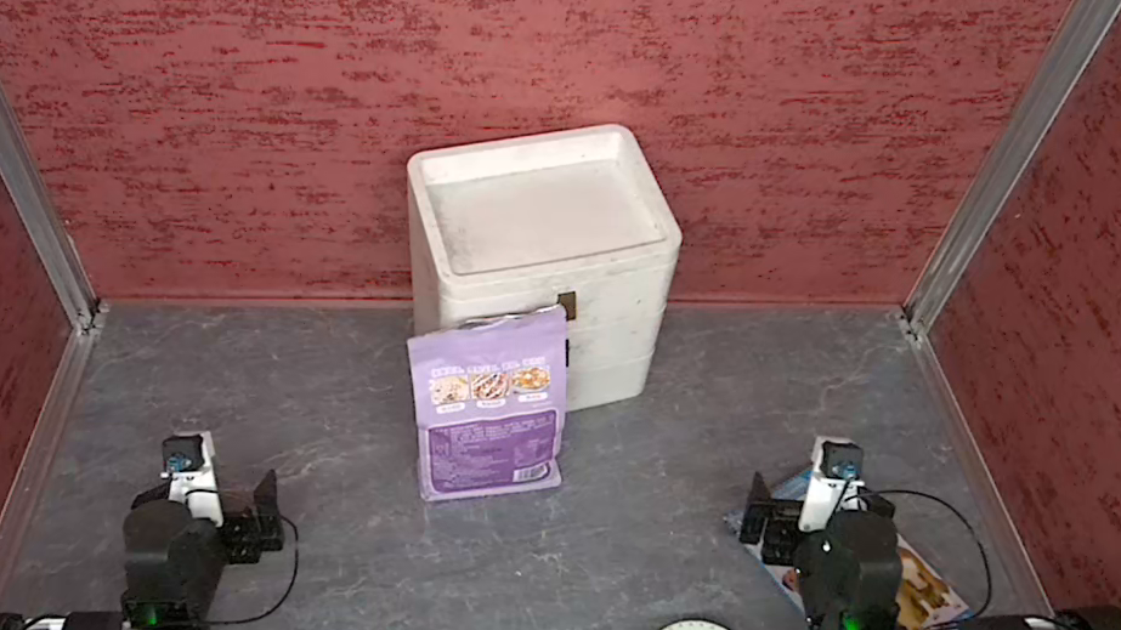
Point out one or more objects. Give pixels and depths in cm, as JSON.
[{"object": "white three-drawer foam cabinet", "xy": [584, 223], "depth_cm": 98.8}]
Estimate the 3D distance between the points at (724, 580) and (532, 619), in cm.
22.0
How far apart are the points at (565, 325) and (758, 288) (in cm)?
45.1
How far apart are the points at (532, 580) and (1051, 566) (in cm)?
60.0
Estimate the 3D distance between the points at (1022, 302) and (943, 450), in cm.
20.0
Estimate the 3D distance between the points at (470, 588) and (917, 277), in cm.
77.7
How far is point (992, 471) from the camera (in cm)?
112.0
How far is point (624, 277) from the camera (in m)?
0.94
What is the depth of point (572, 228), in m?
0.98
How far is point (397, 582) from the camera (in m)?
0.97
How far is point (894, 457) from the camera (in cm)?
108.5
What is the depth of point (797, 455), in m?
1.08
